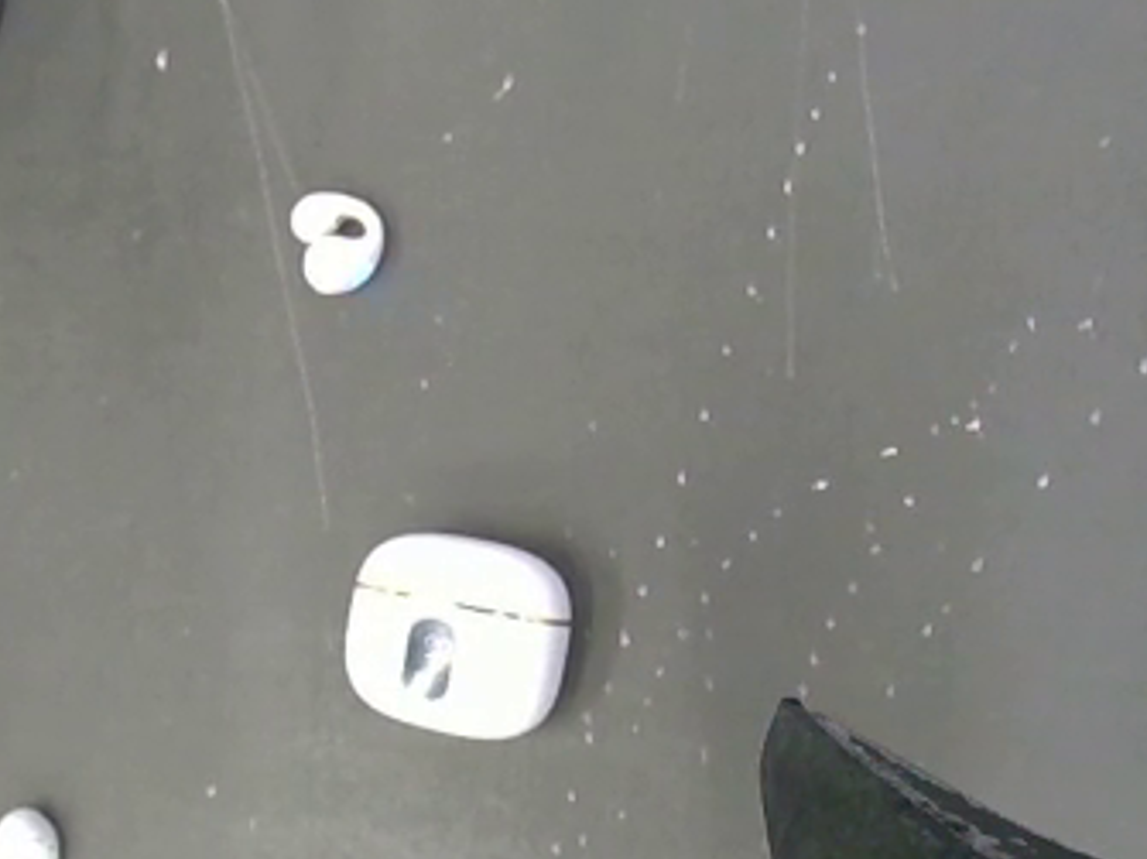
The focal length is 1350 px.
How wide is the white charging case at [460, 621] from the gripper's point of view? Tell me briefly.
=> roughly 5.1 cm
